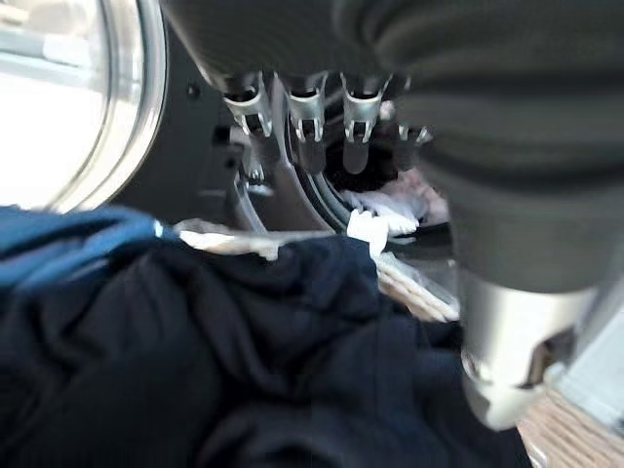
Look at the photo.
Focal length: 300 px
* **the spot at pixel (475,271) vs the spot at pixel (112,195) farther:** spot at pixel (112,195)
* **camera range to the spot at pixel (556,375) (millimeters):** 75
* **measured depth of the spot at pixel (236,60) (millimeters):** 78
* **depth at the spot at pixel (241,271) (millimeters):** 167
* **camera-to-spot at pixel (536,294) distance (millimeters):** 65
